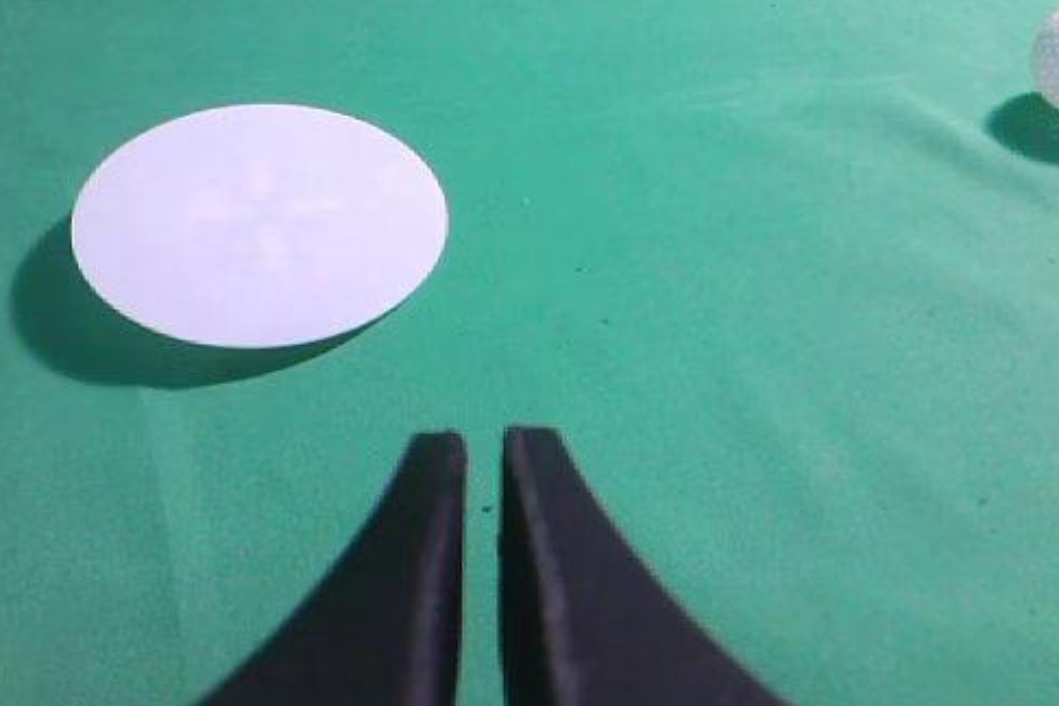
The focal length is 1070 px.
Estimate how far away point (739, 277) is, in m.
0.318
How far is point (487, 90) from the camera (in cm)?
40.6
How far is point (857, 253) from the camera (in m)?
0.323
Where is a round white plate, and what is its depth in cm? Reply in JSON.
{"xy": [242, 227], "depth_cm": 34.0}
